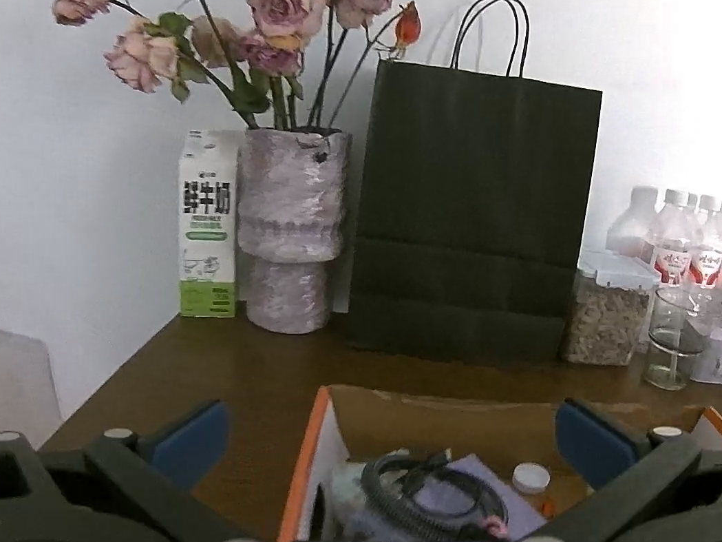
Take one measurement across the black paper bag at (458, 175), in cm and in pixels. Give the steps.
Real size ~ 25.1 cm
Edges: (364, 163), (589, 193)
Size in the image = sqrt((589 - 364)**2 + (193 - 163)**2) = 227 px
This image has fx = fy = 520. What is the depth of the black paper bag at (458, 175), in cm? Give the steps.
Depth = focal length * real size / size in the image = 520 * 25.1 / 227 = 57.5 cm
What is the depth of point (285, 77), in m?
0.491
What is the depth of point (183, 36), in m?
0.512
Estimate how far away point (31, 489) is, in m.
0.063
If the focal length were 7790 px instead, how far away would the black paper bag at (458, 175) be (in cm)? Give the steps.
Depth = focal length * real size / size in the image = 7790 * 25.1 / 227 = 861.4 cm
